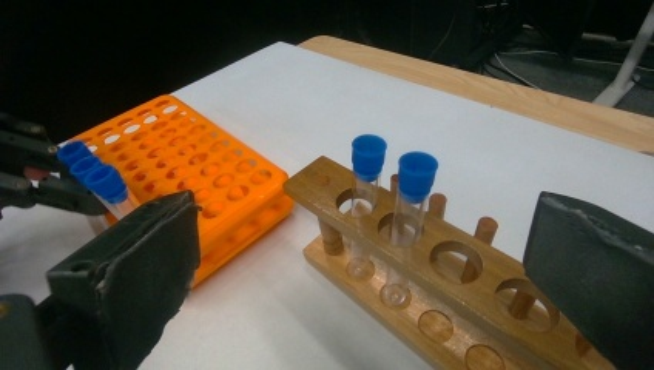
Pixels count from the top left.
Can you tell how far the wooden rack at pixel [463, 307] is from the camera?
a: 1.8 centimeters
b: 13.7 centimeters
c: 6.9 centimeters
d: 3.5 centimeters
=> b
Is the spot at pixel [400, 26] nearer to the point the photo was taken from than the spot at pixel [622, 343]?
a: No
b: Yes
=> a
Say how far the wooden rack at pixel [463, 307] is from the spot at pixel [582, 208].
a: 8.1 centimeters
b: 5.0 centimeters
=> a
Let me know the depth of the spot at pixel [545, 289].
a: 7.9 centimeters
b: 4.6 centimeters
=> a
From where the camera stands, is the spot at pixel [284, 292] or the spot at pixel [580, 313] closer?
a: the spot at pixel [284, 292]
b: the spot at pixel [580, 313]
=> b
